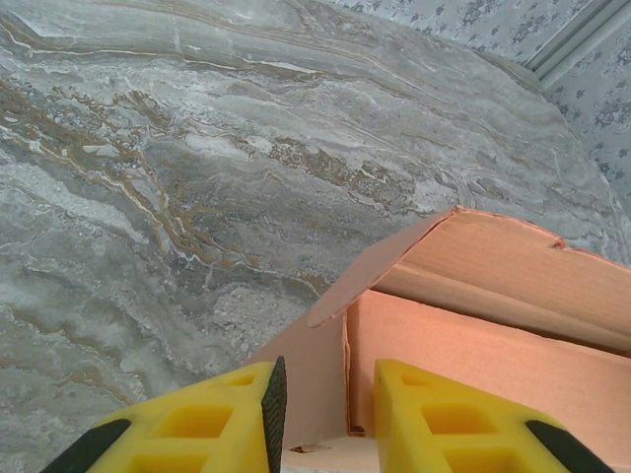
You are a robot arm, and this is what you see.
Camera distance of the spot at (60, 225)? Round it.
approx. 7 inches
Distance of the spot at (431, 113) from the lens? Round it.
approx. 15 inches
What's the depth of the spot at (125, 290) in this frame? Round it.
approx. 7 inches
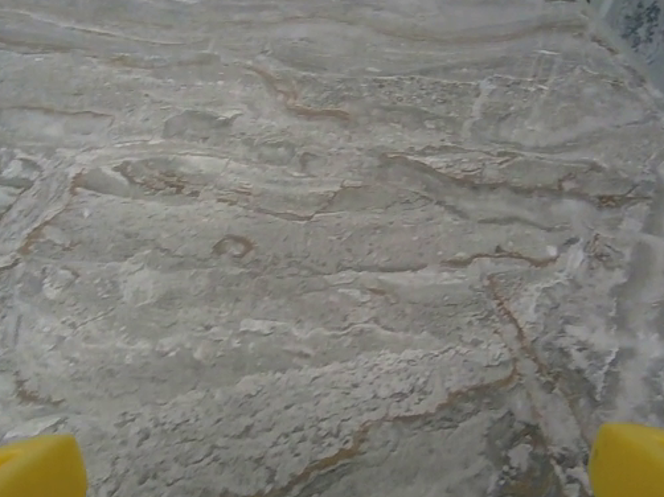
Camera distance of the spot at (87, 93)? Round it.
approx. 10 inches
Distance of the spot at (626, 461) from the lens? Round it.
approx. 3 inches
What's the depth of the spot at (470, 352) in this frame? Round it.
approx. 7 inches
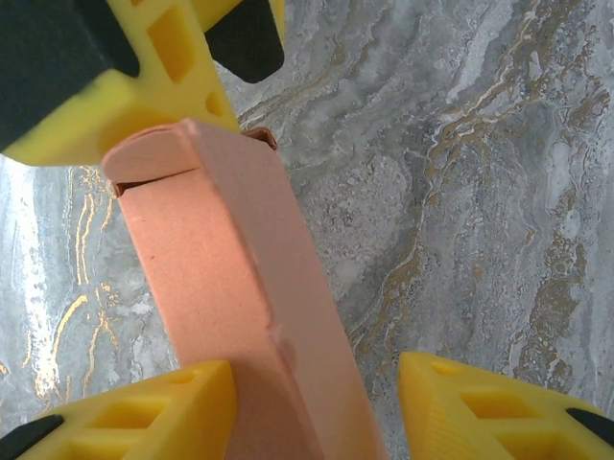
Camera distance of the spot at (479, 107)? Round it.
approx. 8 inches
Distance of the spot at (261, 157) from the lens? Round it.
approx. 4 inches
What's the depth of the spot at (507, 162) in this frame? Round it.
approx. 8 inches
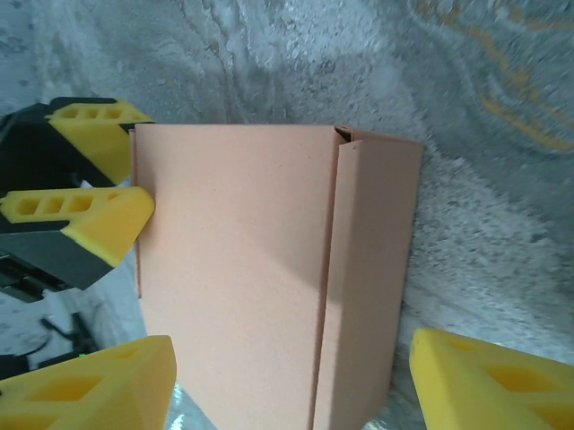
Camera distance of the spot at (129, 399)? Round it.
approx. 3 inches
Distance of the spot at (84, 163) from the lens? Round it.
approx. 9 inches
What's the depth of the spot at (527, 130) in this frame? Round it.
approx. 4 inches
